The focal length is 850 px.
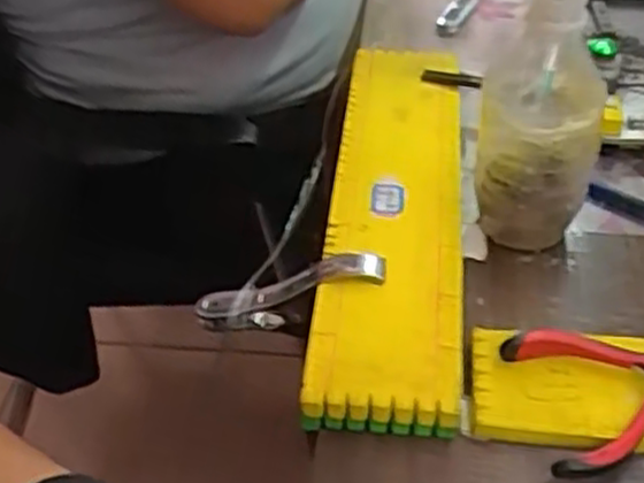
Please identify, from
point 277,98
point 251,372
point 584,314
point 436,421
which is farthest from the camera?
point 251,372

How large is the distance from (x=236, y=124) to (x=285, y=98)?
0.454 ft

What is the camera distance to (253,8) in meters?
0.67

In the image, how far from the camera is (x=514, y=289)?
1.699ft

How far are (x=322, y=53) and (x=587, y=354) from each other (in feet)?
1.45

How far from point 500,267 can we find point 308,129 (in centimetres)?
36.9

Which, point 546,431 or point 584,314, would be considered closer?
point 546,431

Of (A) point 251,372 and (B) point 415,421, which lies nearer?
(B) point 415,421

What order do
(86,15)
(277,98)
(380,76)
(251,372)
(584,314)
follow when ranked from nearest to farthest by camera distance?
(584,314)
(380,76)
(86,15)
(277,98)
(251,372)

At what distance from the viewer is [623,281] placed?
518mm

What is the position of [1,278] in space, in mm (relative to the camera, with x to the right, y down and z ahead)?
(-342, 40, 917)

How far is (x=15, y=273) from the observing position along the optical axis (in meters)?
0.91

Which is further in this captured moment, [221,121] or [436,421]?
[221,121]

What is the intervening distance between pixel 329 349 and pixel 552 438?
0.402 feet

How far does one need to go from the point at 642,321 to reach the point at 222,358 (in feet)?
3.39

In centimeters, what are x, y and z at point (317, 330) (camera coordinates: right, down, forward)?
(-0.2, 4.8, 45.8)

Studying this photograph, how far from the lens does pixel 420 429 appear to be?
0.43 m

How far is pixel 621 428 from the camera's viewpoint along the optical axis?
0.42 metres

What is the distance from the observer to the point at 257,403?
145.2cm

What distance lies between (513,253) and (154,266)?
425 millimetres

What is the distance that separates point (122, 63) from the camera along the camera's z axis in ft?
2.50

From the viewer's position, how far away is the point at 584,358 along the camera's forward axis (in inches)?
17.71

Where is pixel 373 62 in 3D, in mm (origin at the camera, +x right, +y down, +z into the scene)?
(41, -142, 674)
